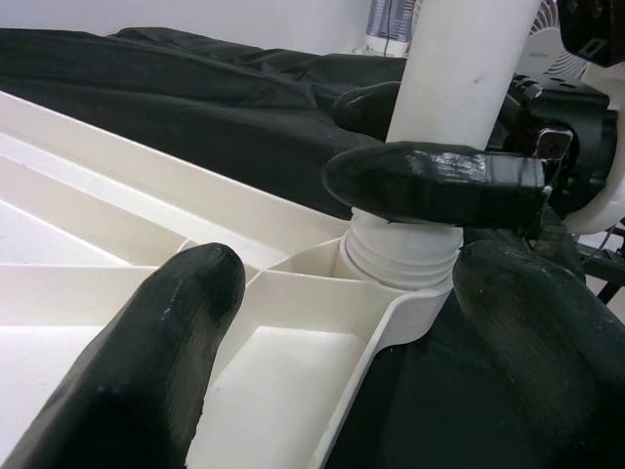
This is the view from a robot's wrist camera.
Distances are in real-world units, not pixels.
> Measure the straight-line distance from point [450, 135] to point [128, 264].
about 16.6 centimetres
> Let me know the depth of point [185, 340].
about 6.4 centimetres
> For the log: distance between point [67, 319] and point [88, 223]?
about 6.8 centimetres
> I need to know: is point [450, 135] over 10 centimetres from the camera? (Y/N)
Y
> Tell me how far it is between point [185, 340] and point [556, 191].
about 15.5 centimetres
